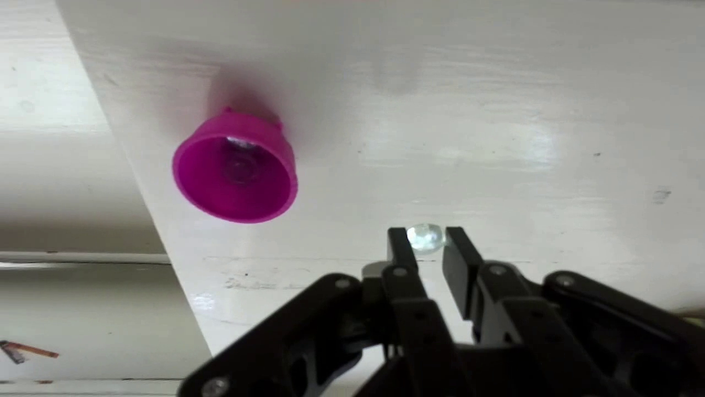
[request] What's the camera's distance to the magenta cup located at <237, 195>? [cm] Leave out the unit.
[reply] 22
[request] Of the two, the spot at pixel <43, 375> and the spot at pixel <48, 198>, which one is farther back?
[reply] spot at pixel <43, 375>
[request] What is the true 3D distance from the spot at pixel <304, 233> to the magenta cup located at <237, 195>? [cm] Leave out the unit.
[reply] 7
